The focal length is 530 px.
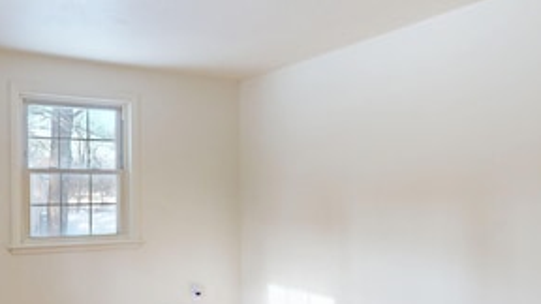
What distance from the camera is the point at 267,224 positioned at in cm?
457

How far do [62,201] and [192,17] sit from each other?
5.76ft

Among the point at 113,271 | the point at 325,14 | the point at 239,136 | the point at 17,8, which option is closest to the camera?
the point at 17,8

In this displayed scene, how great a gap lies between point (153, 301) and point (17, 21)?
2422 millimetres

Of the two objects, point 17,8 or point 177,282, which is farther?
point 177,282

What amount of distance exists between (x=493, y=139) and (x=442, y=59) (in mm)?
570

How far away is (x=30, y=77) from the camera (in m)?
3.73

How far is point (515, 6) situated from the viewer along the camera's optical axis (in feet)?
10.4

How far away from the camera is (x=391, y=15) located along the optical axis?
344cm

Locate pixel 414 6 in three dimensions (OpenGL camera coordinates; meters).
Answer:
(0.74, 0.78, -3.30)

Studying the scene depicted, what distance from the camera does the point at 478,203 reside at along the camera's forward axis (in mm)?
3248

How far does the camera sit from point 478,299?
10.5 feet

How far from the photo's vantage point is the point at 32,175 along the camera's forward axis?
3735mm

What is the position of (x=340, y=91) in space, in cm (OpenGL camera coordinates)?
(45, 42, -405)

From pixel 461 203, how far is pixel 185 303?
230 cm

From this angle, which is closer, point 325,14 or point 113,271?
point 325,14

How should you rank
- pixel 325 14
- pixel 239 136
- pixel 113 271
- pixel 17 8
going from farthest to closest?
pixel 239 136, pixel 113 271, pixel 325 14, pixel 17 8

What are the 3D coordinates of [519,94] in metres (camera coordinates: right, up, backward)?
(1.20, 0.27, -3.11)

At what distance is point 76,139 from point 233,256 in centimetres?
176

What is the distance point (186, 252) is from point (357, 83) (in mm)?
1910

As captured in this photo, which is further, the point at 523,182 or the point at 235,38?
the point at 235,38

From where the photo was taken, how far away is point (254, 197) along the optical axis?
4718 millimetres

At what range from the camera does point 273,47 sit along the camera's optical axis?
3939mm
